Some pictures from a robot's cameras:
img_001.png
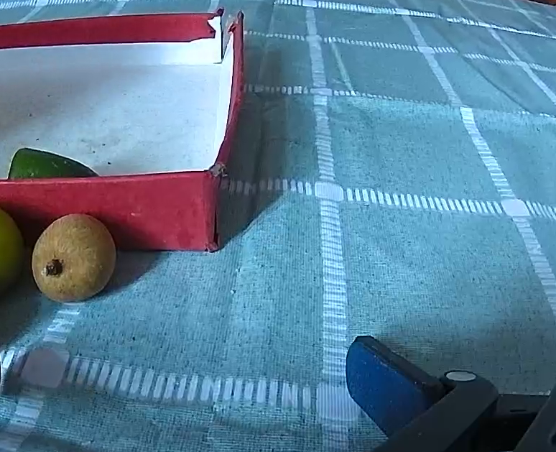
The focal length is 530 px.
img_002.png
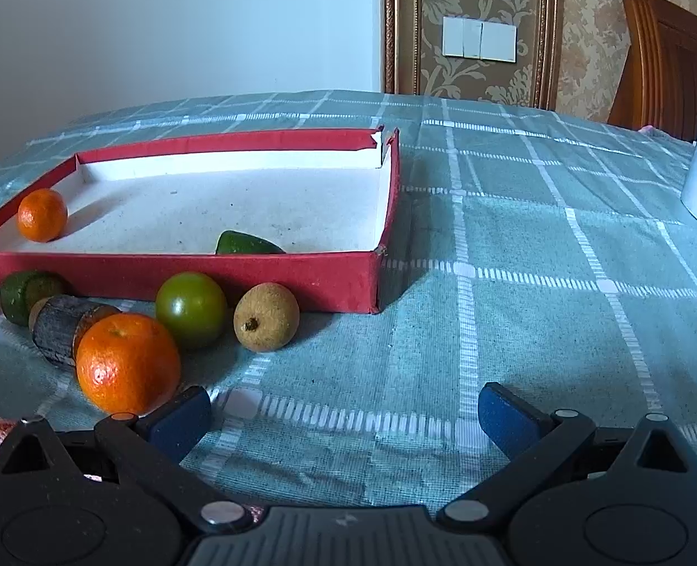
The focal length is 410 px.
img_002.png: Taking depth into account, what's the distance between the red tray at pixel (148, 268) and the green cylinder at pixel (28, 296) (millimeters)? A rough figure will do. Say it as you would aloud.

Seventy-seven millimetres

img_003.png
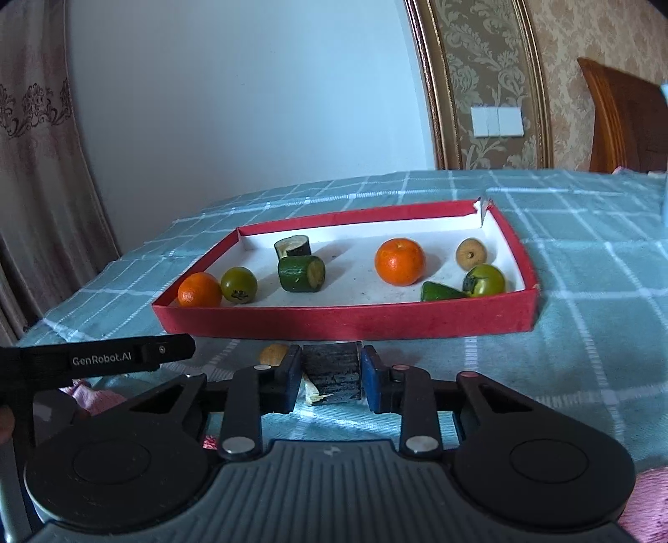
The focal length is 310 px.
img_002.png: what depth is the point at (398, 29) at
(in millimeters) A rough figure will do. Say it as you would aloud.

Seven hundred thirty-two millimetres

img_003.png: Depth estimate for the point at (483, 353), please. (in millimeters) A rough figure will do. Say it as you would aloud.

One hundred seventy-eight millimetres

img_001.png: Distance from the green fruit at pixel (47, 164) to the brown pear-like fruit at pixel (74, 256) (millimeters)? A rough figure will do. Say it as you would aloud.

Forty-five millimetres

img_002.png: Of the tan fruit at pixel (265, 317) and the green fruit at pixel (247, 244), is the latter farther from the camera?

Yes

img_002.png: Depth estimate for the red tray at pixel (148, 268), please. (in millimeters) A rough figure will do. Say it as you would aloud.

One hundred eighty-six millimetres

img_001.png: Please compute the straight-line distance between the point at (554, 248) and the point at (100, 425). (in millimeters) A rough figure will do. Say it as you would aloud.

One hundred ninety-three millimetres

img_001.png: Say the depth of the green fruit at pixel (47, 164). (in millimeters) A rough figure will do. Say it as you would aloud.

One hundred eighty-five millimetres

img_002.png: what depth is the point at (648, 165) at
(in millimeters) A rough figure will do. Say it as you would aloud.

Four hundred four millimetres

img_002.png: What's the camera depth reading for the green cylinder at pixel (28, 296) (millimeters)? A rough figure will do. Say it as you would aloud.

One hundred seventy-seven millimetres

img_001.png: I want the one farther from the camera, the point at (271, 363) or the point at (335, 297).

The point at (335, 297)

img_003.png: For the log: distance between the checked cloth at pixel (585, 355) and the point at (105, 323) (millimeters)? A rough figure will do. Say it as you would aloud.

Four hundred seventy-eight millimetres

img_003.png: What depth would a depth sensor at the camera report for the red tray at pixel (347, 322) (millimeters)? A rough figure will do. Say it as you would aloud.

Two hundred three millimetres

